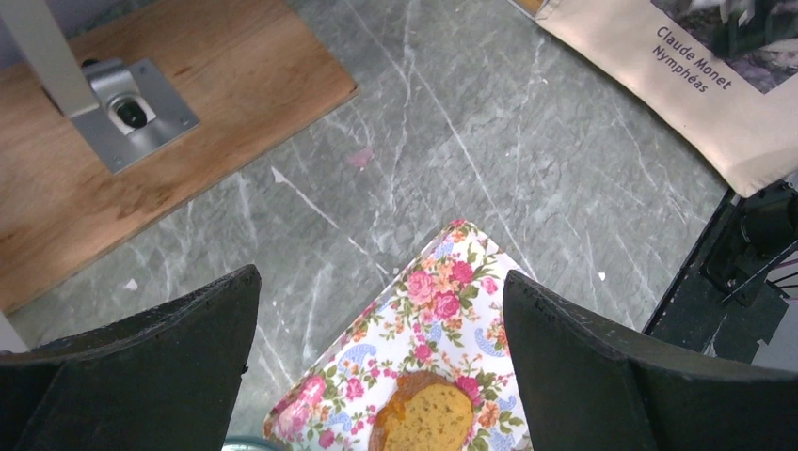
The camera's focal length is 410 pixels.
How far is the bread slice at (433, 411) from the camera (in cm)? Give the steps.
Physical size ≈ 8.8 cm
Opposite edges: (379, 411), (472, 411)
Size in the image = 472 − 379 = 93 px
Depth = focal length × physical size / size in the image = 410 × 8.8 / 93 = 38.8 cm
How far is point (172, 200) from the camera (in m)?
0.41
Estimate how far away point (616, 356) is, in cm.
7.4
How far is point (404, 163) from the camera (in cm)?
47.2
